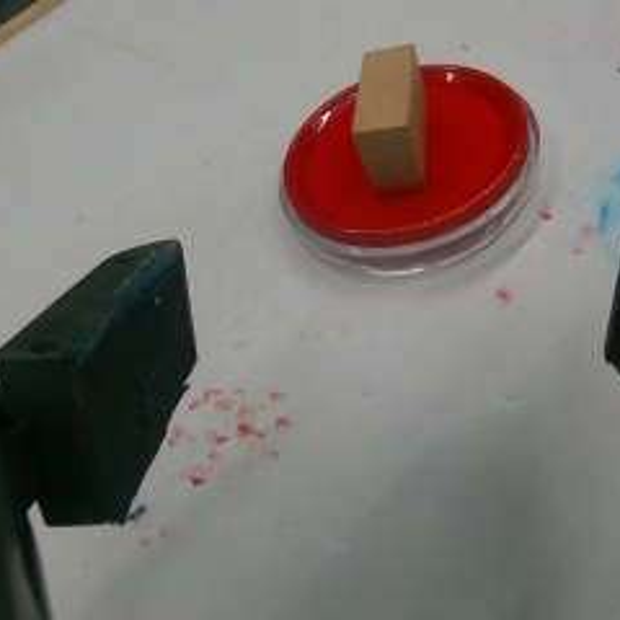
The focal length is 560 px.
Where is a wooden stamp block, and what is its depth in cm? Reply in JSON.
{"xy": [388, 120], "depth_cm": 14.2}
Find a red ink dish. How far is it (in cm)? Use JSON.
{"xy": [471, 166], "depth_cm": 15.9}
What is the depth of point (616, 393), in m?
0.13
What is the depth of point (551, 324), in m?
0.14
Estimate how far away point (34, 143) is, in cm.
26.3
